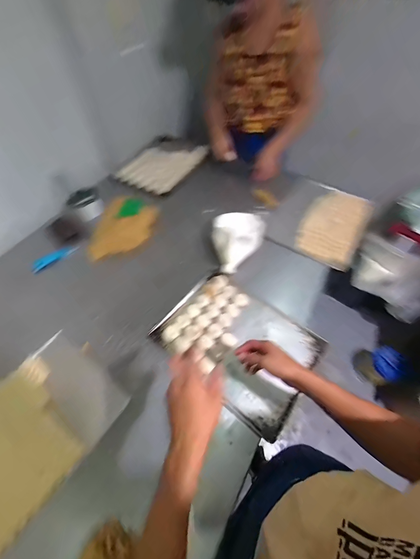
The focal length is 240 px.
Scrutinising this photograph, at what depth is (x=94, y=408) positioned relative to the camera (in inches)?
28.88

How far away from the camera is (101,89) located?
1297 millimetres

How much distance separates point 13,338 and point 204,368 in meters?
0.550

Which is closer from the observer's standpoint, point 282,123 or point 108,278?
point 108,278

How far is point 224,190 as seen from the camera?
1657 millimetres

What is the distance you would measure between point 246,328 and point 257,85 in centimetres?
111.6

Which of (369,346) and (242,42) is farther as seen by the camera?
(369,346)

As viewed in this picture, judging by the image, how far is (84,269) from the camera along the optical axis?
2.743 ft

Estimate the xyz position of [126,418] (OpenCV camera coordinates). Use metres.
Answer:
(-0.255, 0.427, 0.749)

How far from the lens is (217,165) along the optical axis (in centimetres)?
153.3

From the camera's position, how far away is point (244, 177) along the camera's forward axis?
1486mm

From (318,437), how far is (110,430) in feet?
3.841

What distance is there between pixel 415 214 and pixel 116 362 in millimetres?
1612

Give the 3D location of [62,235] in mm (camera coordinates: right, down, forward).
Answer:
(-629, -188, 1038)

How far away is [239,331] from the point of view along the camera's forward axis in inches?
31.50

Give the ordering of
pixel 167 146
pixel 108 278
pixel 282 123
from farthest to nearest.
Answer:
1. pixel 167 146
2. pixel 282 123
3. pixel 108 278

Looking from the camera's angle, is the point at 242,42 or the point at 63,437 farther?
the point at 242,42

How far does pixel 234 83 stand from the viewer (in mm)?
1202

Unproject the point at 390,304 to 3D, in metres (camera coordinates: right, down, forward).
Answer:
(1.065, 0.151, 1.441)

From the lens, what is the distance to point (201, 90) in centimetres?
126.0

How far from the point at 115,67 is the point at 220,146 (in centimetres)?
64.5

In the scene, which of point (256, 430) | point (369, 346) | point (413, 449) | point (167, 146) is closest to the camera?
point (413, 449)

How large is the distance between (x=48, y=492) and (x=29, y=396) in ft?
0.766
